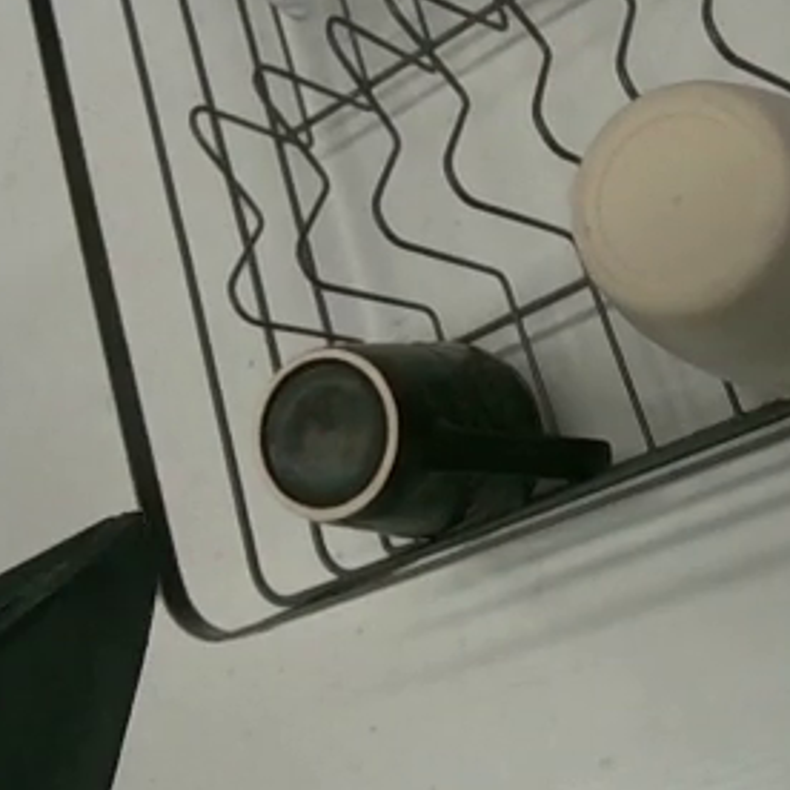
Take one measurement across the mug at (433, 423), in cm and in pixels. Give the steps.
True span ≈ 5.9 cm
Opposite edges: (433, 344), (433, 536)
Apparent span = 536 - 344 = 192 px
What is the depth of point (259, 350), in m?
0.47
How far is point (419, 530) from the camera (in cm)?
34.2
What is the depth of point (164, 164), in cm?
50.4
